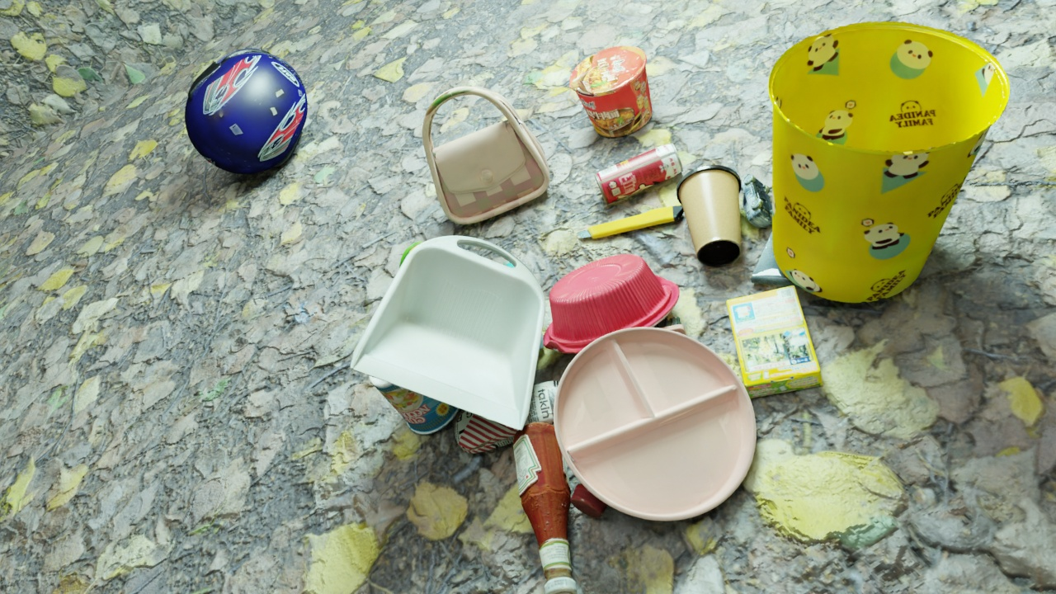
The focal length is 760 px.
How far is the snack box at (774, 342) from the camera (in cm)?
92.5
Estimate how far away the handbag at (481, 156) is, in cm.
125.9
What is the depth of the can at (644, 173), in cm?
121.1
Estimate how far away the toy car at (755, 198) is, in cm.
108.6
